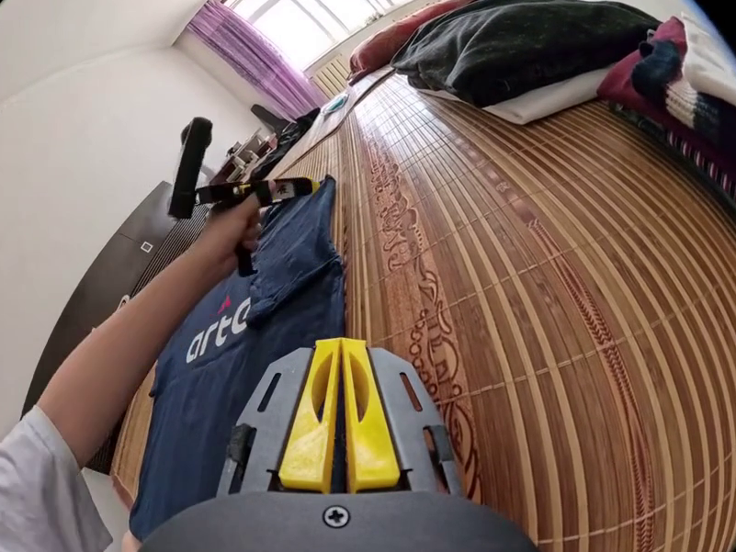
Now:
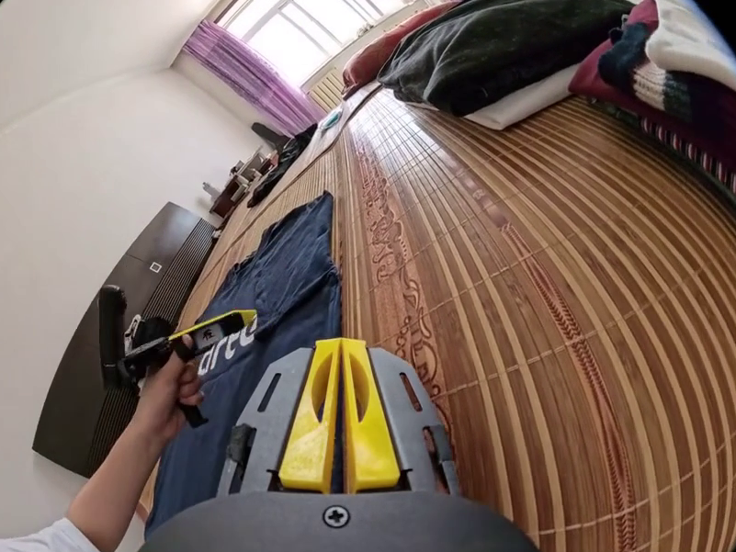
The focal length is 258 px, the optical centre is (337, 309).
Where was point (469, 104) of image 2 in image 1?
[490, 95]
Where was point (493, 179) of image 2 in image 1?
[517, 173]
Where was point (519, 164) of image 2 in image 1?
[543, 161]
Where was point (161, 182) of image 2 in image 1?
[155, 160]
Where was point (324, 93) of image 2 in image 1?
[328, 78]
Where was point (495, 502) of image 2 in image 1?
[520, 507]
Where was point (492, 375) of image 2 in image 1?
[519, 377]
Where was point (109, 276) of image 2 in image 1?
[99, 255]
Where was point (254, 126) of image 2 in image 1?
[253, 108]
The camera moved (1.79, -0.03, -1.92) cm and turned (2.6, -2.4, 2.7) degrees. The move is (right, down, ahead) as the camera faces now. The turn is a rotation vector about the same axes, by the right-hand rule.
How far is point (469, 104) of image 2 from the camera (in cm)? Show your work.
In image 1: (490, 95)
Lens distortion: too large to triangulate
Depth ~ 23.1 cm
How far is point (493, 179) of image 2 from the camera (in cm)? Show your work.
In image 1: (517, 173)
Lens distortion: too large to triangulate
Depth ~ 20.0 cm
